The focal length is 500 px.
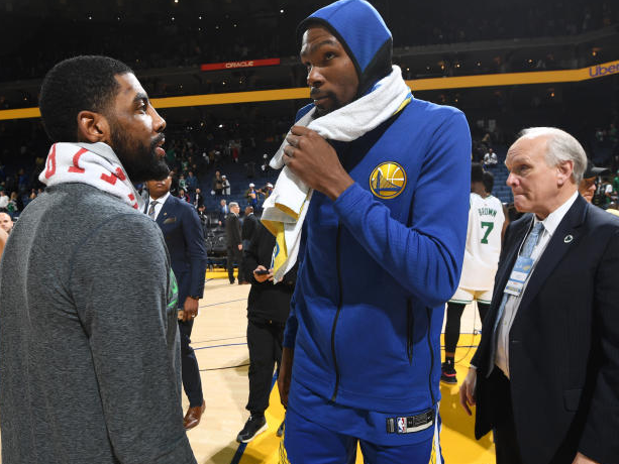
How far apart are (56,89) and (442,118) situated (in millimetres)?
1054

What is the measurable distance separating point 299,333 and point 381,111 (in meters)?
0.74

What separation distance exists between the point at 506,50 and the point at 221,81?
50.2ft

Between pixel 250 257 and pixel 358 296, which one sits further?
pixel 250 257

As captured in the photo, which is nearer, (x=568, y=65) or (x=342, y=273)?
(x=342, y=273)

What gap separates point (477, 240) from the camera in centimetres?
492

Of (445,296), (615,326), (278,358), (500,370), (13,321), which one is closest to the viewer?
(13,321)

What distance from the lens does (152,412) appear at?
0.90 meters

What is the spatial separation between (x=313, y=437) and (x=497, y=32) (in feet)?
94.2

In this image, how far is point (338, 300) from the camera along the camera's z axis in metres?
1.54

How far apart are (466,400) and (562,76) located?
26536 mm

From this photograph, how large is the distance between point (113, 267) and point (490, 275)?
452 centimetres

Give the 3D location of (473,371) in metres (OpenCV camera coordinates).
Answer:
(0.76, 0.66, 2.45)

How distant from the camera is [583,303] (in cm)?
183

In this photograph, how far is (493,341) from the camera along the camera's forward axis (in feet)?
7.05

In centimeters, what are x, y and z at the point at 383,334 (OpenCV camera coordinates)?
(21, 30, 148)

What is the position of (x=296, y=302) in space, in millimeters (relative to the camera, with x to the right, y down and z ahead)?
(-50, 245, 1735)

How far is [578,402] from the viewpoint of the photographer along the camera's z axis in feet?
5.95

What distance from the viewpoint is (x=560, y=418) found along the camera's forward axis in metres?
1.81

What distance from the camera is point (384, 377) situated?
148 cm

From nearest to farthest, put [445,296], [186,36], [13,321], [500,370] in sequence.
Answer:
[13,321] < [445,296] < [500,370] < [186,36]

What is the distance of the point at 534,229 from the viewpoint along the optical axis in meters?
2.22

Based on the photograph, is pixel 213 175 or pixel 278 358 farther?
pixel 213 175
